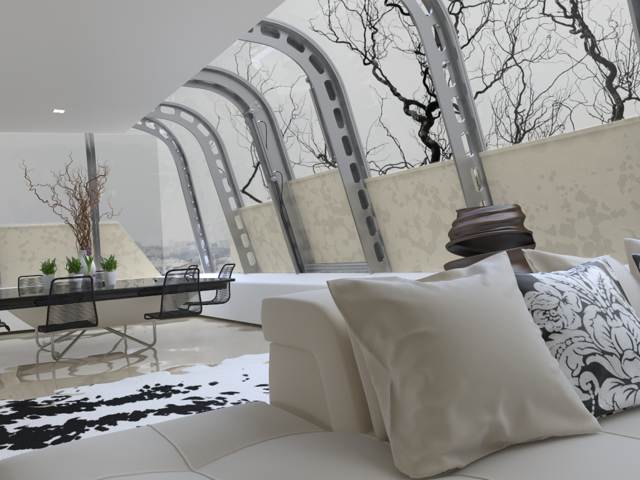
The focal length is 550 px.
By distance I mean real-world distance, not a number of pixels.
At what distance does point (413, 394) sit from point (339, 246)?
531cm

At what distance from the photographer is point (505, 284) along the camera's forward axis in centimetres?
156

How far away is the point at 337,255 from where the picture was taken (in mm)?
6760

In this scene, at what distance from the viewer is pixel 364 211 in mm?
5904

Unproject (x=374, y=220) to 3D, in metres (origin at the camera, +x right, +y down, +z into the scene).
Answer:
(0.58, -0.21, 5.97)

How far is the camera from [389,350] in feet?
4.75

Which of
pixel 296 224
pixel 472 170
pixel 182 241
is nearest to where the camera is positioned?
pixel 472 170

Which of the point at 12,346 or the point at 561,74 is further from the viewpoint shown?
the point at 12,346

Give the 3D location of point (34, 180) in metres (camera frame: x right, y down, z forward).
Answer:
(-4.61, -0.96, 8.94)

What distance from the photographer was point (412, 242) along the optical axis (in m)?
5.61

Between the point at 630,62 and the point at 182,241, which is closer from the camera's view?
the point at 630,62

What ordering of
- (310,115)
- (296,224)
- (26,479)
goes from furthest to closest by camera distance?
1. (296,224)
2. (310,115)
3. (26,479)

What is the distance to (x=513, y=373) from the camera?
136 centimetres

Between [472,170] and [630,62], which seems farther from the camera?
[472,170]

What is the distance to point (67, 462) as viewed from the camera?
4.72ft

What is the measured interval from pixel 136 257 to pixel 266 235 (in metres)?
3.00

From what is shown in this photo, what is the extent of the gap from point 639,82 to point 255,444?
3.35 metres

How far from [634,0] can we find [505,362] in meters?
2.78

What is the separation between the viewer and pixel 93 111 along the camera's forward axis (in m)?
6.85

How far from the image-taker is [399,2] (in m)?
4.65

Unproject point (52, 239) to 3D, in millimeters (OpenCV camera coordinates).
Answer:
(-4435, -5, 9180)

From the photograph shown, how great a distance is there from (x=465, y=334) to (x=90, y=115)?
6758 millimetres

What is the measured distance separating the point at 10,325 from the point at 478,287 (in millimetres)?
8991
